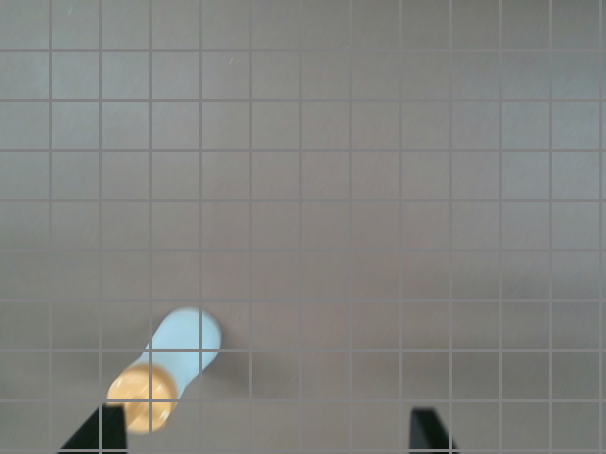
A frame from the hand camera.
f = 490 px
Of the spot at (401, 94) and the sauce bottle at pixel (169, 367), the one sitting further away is the spot at (401, 94).
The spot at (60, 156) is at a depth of 52 centimeters.
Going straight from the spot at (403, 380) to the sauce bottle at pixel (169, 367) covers 26 centimeters.
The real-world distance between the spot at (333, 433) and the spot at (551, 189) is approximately 36 centimeters.
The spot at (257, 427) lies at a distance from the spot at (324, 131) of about 34 centimeters.
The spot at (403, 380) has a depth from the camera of 53 centimeters.
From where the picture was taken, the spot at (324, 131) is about 51 centimeters away.
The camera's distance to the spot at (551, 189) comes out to 50 centimeters.
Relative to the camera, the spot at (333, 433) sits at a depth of 55 centimeters.
